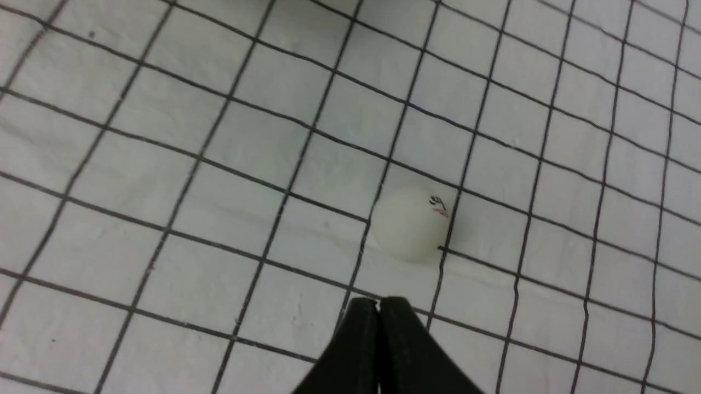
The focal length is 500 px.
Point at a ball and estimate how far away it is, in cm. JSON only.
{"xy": [407, 224], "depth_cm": 25.2}
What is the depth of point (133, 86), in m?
0.259
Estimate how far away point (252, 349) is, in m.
0.244
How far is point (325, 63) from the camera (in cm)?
29.4
